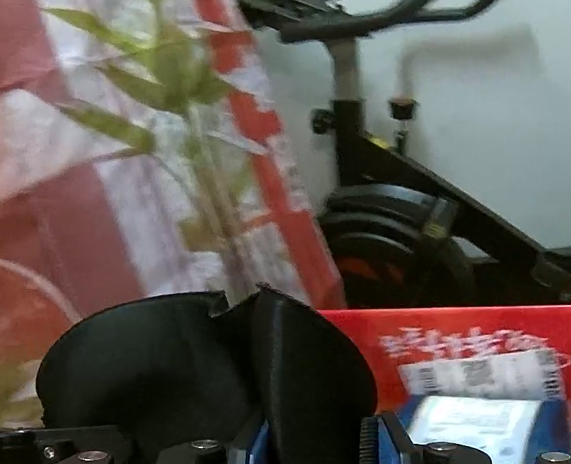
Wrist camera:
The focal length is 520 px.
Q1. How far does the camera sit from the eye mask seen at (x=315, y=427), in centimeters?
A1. 12.4cm

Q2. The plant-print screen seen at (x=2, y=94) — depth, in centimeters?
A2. 53.4cm

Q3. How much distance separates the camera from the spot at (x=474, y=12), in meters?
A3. 0.950m

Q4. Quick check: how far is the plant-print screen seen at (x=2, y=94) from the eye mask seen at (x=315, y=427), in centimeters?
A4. 57.7cm

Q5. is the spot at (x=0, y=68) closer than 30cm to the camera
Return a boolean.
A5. false

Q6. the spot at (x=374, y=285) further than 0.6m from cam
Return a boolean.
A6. true

